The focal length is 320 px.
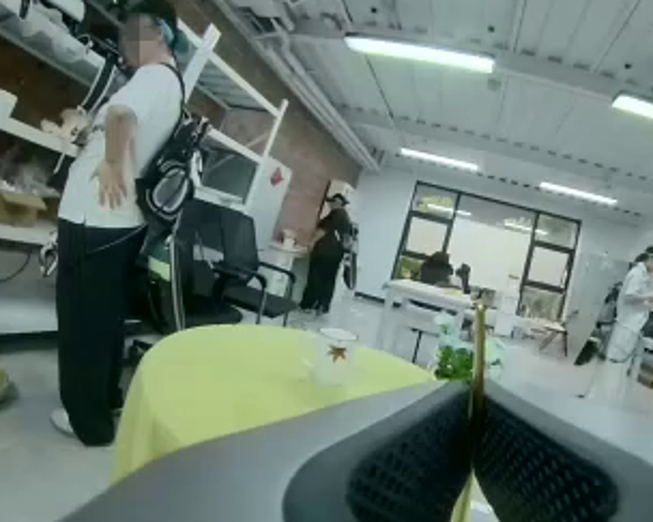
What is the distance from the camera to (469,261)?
16.086 ft

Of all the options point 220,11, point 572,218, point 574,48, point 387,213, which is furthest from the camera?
point 387,213

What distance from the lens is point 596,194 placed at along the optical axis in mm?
3675

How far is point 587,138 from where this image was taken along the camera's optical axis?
2.95 metres

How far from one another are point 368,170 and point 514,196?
8.753 ft

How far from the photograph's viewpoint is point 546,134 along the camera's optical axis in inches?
130.22

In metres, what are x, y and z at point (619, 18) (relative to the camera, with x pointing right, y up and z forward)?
(1.882, 1.758, 1.256)

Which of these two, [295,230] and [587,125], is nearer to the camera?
[587,125]

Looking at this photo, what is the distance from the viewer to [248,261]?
2760 mm

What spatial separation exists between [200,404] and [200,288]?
2319mm

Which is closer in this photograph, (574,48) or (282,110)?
(574,48)

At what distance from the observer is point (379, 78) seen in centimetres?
372.7

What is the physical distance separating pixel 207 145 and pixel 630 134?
4507 millimetres

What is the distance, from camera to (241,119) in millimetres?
3462

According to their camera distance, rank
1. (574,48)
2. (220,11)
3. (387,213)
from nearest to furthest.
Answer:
1. (574,48)
2. (220,11)
3. (387,213)

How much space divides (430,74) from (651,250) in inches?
120.46

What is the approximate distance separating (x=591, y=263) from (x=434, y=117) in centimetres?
348.0

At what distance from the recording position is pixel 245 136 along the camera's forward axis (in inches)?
143.33

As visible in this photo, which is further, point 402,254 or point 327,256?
point 402,254

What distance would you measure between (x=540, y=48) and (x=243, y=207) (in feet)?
9.69

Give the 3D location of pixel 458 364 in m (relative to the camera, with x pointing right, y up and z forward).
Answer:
(0.218, -0.188, 0.533)

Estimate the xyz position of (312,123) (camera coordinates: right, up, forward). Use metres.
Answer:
(-0.291, 1.989, 4.744)

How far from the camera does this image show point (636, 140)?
7.940 ft
